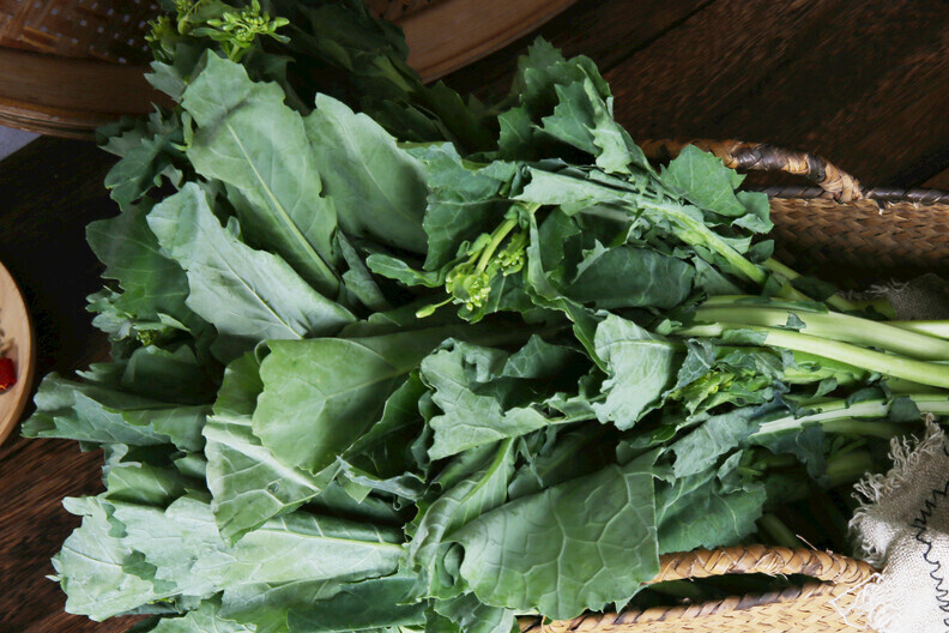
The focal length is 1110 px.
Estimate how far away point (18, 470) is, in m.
0.741
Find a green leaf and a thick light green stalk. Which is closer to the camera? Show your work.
Green leaf: pixel (264, 167), depth ≈ 45.9 cm
Thick light green stalk: pixel (896, 365), depth ≈ 58.0 cm
Compare the depths: 45.9 < 58.0
Answer: green leaf
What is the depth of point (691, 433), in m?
0.535
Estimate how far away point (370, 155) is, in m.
0.474
